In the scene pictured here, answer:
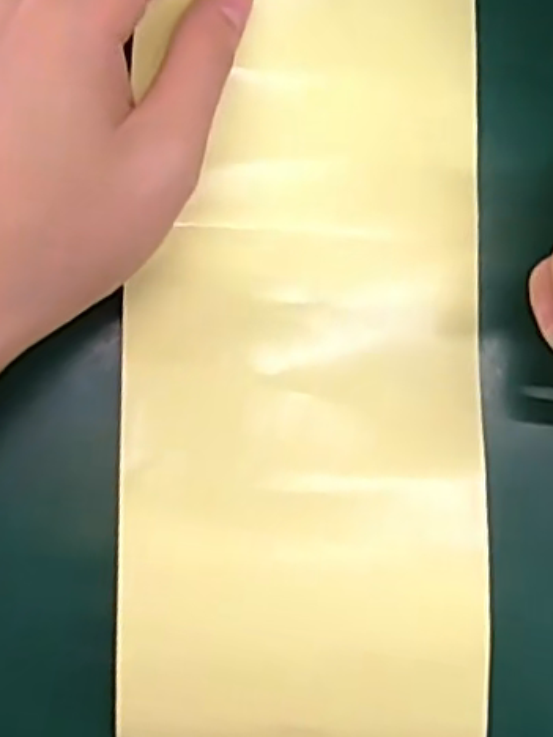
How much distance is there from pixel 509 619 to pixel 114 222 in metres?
0.188

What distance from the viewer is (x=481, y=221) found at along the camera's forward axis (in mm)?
282

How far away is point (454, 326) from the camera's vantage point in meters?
0.282

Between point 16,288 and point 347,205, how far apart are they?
111mm

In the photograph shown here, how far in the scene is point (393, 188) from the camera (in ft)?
0.922

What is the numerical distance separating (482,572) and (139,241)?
142 millimetres

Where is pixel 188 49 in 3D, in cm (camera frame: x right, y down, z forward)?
(-2.4, -8.7, 23.5)

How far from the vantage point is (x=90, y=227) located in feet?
0.737

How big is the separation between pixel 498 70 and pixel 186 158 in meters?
0.113

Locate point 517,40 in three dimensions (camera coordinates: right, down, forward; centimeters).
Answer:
(7.6, -10.5, 28.2)

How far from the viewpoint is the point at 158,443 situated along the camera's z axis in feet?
0.889

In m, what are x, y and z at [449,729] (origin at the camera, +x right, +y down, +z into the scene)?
(0.051, 0.107, 0.282)

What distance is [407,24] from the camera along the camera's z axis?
0.277 m

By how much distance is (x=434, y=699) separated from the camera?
28.2 centimetres

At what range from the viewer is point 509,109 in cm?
28.1

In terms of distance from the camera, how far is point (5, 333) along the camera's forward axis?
0.737 feet
